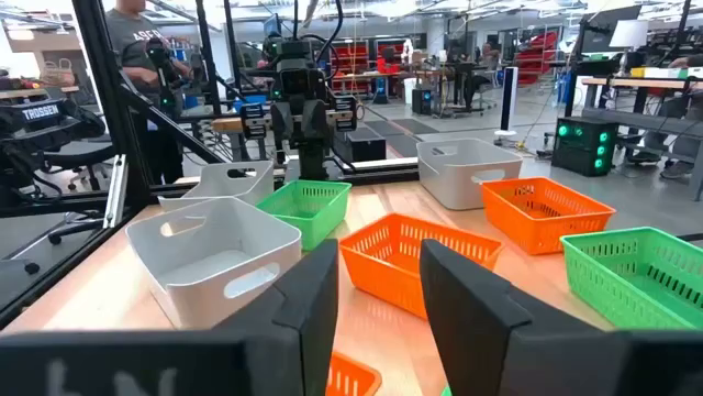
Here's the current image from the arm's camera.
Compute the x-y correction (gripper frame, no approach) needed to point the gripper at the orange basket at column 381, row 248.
Right 2.9 cm, down 16.9 cm
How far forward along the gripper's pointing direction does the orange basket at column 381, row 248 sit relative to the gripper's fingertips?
Roughly 31.9 cm
